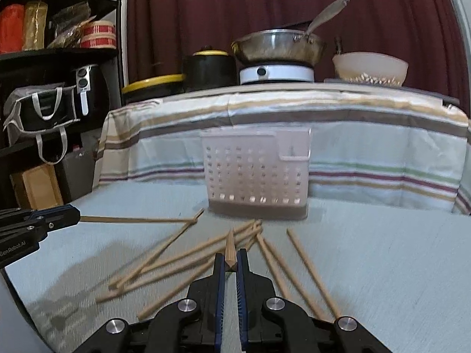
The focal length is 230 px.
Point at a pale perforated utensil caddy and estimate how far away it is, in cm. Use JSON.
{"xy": [255, 170], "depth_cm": 36.7}
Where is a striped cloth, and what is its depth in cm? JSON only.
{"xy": [404, 149], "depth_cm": 40.2}
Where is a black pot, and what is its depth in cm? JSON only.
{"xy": [207, 69], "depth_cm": 72.1}
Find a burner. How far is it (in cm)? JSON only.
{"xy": [261, 73], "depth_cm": 59.0}
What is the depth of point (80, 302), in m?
0.221
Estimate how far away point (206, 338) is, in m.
0.062
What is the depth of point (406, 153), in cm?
40.3
